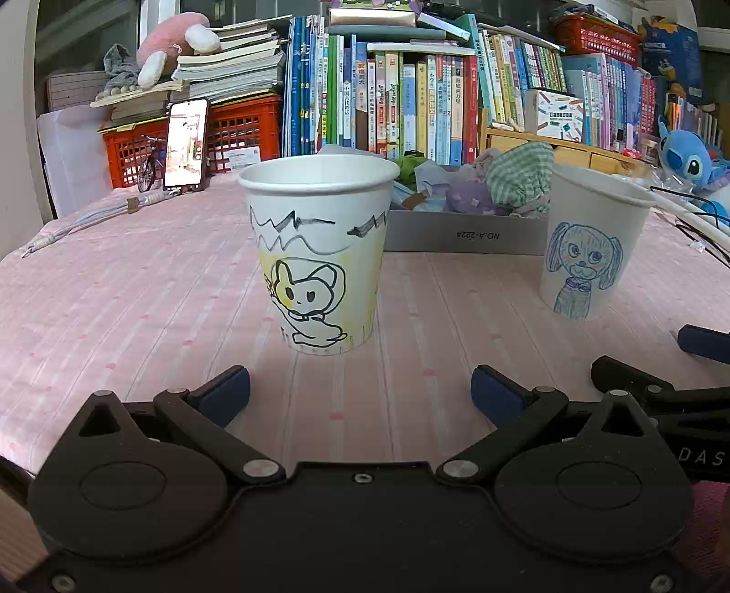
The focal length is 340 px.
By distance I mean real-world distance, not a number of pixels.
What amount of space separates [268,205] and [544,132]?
628 mm

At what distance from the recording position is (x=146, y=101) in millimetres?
465

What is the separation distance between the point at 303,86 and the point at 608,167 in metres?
0.628

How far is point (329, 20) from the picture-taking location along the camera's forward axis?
47.3cm

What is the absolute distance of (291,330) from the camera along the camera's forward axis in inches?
6.51

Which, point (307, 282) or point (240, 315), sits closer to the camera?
point (307, 282)

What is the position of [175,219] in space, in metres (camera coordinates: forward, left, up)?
(0.354, 0.220, 0.080)

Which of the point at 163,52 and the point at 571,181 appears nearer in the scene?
the point at 571,181

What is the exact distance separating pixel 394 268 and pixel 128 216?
0.379 metres

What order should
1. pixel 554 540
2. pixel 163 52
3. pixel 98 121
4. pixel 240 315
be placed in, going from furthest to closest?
pixel 98 121
pixel 163 52
pixel 240 315
pixel 554 540

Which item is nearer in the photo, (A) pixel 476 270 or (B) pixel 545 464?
(B) pixel 545 464

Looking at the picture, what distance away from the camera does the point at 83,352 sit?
6.10 inches

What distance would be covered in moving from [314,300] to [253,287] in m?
0.091

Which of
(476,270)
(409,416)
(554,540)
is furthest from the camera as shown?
(476,270)

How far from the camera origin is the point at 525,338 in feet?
0.575

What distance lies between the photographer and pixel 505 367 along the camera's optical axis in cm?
15.7

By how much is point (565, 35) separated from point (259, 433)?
0.900 m

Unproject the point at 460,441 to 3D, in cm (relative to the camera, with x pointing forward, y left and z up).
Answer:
(12.2, -3.9, -6.2)

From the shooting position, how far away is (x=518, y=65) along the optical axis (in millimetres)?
525

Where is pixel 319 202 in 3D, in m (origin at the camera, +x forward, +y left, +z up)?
(0.122, 0.016, 0.031)

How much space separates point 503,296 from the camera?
21.2cm

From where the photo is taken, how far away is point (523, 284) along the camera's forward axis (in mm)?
226

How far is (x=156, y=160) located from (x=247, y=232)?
0.379 m
